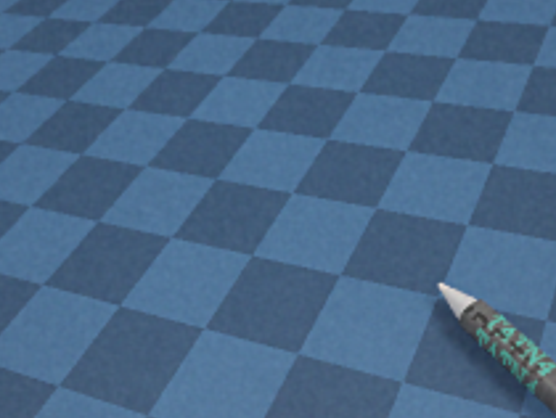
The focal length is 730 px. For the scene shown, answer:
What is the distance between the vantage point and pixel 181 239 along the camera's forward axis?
222 millimetres

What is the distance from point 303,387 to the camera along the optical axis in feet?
0.57

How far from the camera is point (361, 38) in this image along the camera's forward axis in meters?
0.29

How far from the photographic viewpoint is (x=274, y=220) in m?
0.22

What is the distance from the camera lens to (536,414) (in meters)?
0.16

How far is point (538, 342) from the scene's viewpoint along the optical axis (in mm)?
169

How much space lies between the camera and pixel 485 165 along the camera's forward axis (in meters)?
0.22

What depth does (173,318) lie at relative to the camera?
0.20 metres
